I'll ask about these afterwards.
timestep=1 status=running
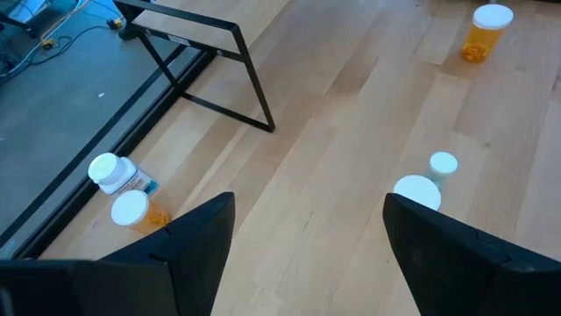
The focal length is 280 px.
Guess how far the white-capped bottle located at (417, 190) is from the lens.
286 mm
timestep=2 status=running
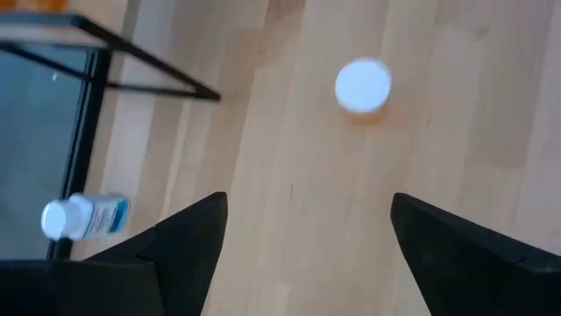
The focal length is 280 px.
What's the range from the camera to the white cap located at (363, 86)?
237 mm
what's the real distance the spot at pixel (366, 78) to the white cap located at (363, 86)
8 mm
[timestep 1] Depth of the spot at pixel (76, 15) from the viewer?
2551 mm
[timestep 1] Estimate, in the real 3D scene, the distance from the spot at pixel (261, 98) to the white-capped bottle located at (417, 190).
217 mm
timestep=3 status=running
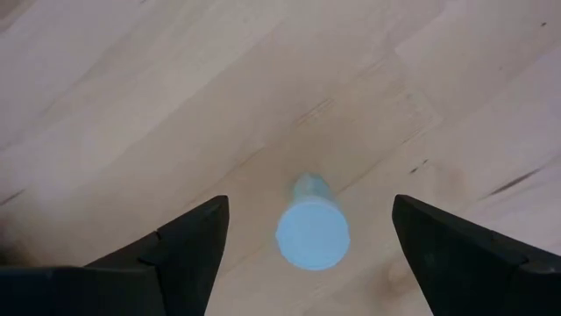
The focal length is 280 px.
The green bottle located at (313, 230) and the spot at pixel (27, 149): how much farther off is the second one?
70 mm
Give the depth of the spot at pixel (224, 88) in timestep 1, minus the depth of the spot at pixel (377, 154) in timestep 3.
347 mm
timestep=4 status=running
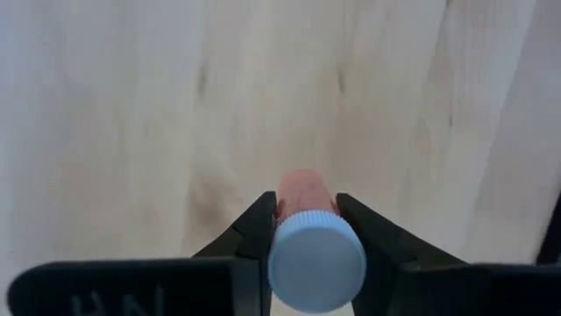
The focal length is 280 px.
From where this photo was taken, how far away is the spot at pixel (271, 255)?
69 mm
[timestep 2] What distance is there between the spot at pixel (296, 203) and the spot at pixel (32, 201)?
431 mm
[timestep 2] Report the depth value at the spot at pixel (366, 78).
236 mm
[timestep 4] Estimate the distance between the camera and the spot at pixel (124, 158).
199 mm
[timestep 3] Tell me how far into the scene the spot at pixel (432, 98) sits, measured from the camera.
150 mm
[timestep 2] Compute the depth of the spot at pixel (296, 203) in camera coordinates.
314 mm
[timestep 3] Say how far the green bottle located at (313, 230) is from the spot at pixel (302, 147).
66 mm
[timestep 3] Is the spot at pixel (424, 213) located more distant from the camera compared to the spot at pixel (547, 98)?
nope
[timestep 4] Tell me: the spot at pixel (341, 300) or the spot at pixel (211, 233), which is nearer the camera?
the spot at pixel (341, 300)
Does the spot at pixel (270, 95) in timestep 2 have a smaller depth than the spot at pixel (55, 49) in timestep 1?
yep
